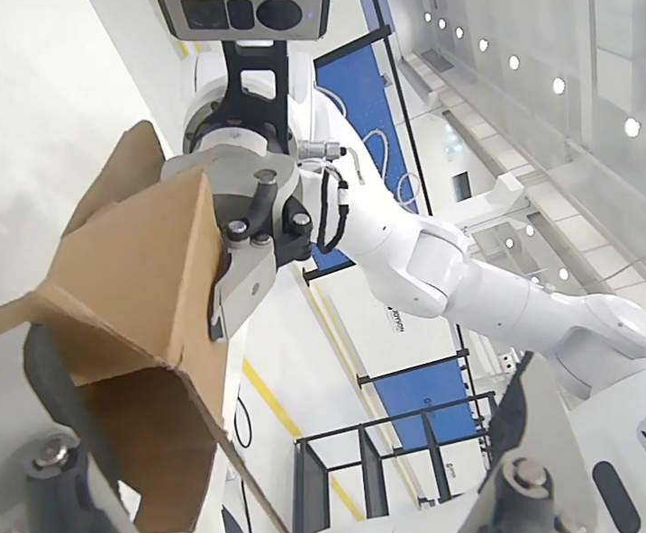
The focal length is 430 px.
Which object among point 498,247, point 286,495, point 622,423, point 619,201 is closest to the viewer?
point 622,423

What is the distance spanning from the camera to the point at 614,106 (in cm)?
488.3

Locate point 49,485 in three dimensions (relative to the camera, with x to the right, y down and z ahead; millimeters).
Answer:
(-48, 38, 67)

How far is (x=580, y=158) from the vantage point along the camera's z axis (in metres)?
5.459

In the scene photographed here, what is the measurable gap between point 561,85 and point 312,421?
512.3cm

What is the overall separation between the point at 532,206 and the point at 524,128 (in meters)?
1.105

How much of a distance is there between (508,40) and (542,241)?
2701 mm

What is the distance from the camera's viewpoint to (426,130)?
244.29 inches

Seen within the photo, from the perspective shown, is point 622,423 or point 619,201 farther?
point 619,201

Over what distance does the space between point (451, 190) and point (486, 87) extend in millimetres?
1730

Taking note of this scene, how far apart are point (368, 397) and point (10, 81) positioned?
13.517ft

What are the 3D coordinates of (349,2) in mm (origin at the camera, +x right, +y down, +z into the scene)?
(148, -1513, 2699)

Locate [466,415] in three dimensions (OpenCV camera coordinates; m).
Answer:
(1.199, 1.231, 3.494)

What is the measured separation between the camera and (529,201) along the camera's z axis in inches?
234.17

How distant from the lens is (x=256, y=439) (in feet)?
6.283

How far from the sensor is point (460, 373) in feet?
12.832

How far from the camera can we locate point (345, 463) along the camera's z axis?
9.113 ft

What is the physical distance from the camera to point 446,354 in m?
4.003

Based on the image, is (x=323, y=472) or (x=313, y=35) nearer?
(x=313, y=35)

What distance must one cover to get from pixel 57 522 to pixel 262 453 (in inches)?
81.36

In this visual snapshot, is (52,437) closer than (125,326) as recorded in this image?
Yes

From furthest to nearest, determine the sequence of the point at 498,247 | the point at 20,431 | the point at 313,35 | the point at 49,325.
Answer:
the point at 498,247 > the point at 313,35 > the point at 49,325 > the point at 20,431

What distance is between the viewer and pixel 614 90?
15.798 feet
